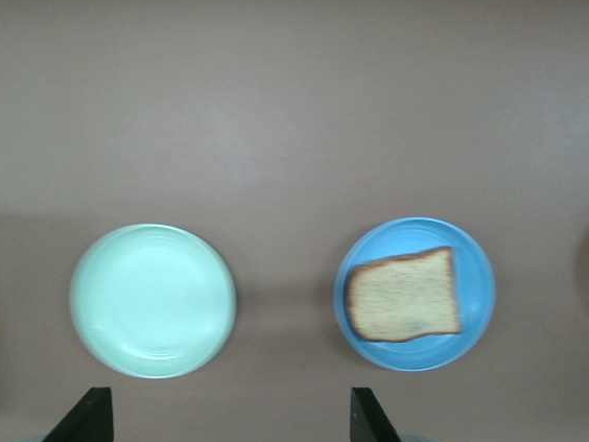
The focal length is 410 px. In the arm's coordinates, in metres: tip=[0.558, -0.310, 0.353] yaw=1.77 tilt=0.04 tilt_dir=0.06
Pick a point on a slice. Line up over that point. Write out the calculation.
Slice: pixel (399, 296)
Spot straight below the gripper: (251, 254)
Offset right in the image ≈ 0.184 m
Offset up in the image ≈ -0.053 m
Image right, in the arm's axes = (cos(yaw), sin(yaw)) = (cos(1.77), sin(1.77)) = (-0.198, 0.980)
Image up, in the arm's axes = (-sin(yaw), cos(yaw)) = (-0.980, -0.198)
Move = offset right × image right + offset up × image up = 0.184 × (-0.198, 0.980) + (-0.053) × (-0.980, -0.198) = (0.016, 0.191) m
New position = tip + move = (0.558, -0.310) + (0.016, 0.191) = (0.574, -0.119) m
Distance to move = √(0.016² + 0.191²) = 0.192 m
Lined up to begin with (within 0.02 m)? 0.192 ≥ 0.02, so no
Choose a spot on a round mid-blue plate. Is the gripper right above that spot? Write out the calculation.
Round mid-blue plate: pixel (408, 235)
Spot straight below the gripper: (251, 254)
Offset right in the image ≈ 0.202 m
Offset up in the image ≈ 0.021 m
Image right, in the arm's axes = (cos(yaw), sin(yaw)) = (cos(1.77), sin(1.77)) = (-0.198, 0.980)
Image up, in the arm's axes = (-sin(yaw), cos(yaw)) = (-0.980, -0.198)
Move = offset right × image right + offset up × image up = 0.202 × (-0.198, 0.980) + 0.021 × (-0.980, -0.198) = (-0.061, 0.194) m
New position = tip + move = (0.558, -0.310) + (-0.061, 0.194) = (0.497, -0.116) m
Distance to move = √((-0.061)² + 0.194²) = 0.203 m
Lined up (within 0.02 m)? 0.203 ≥ 0.02, so no
